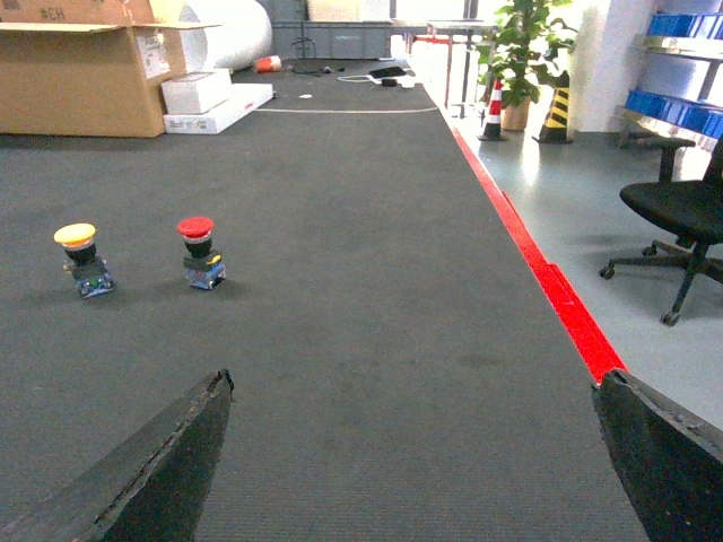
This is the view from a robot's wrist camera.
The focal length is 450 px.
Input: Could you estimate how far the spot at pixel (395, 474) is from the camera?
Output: 12.8 inches
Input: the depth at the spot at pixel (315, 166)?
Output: 37.5 inches
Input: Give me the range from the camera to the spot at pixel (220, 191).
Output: 32.7 inches
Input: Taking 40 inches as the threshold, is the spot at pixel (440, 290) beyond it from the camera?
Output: No
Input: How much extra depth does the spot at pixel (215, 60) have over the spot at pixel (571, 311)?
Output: 49.0 inches
